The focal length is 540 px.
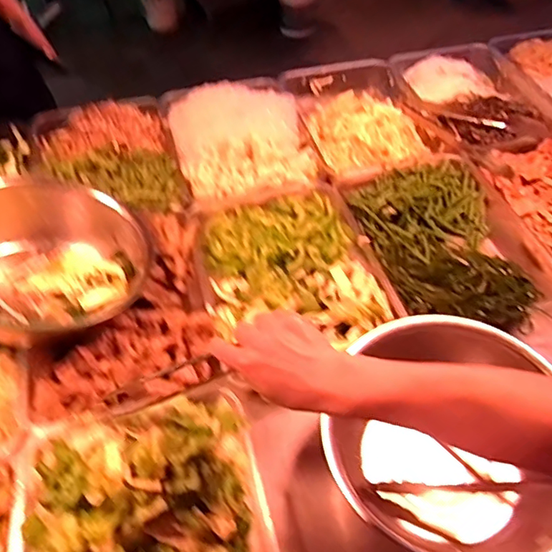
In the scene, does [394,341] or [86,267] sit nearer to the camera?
[394,341]

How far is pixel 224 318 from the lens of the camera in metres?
0.736

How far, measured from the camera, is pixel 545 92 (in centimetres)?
108.3

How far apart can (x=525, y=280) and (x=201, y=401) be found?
1.637ft

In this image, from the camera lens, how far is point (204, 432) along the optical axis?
596 mm

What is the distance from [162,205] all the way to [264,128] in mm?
248

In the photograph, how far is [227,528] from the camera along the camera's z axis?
59.3cm

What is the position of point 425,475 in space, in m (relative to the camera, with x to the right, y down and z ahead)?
(0.221, 0.294, 0.786)

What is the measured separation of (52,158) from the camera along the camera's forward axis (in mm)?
996

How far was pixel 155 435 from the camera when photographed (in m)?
0.584

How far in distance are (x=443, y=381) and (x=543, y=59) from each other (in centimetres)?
102.5

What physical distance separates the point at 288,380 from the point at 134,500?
0.738ft

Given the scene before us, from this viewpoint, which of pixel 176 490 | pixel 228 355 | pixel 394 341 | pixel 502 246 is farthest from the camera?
pixel 502 246

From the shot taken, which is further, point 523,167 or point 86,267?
point 523,167

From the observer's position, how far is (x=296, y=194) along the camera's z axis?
3.041 feet

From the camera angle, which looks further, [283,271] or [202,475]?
[283,271]

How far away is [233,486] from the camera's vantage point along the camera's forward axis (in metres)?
0.592

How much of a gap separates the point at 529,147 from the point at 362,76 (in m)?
0.388

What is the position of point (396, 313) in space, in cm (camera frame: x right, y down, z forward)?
(16.9, 5.2, 74.8)

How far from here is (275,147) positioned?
95.4 centimetres

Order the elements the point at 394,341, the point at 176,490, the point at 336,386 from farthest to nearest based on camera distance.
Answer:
the point at 394,341 > the point at 176,490 > the point at 336,386

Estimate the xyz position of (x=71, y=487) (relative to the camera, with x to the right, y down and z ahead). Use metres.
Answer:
(-0.213, 0.221, 0.566)

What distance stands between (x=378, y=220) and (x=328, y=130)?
0.751ft
